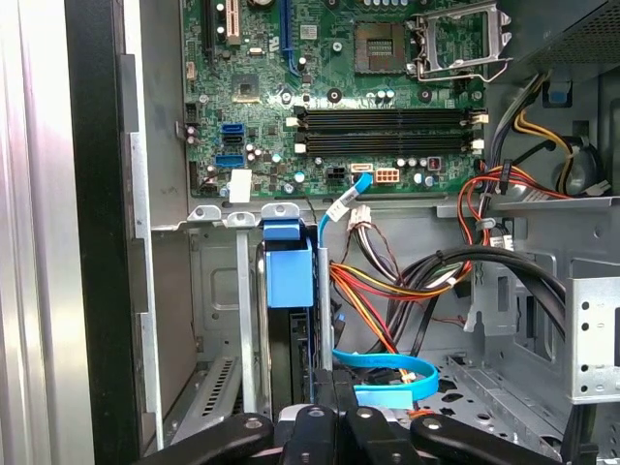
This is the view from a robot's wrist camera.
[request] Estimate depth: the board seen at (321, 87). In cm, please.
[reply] 30.9 cm.
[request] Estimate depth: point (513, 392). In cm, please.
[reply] 27.8 cm.
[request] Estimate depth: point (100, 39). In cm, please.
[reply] 15.0 cm.
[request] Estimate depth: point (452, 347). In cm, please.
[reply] 34.2 cm.
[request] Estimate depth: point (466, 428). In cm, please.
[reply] 10.2 cm.
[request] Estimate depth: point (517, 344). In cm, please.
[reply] 28.1 cm.
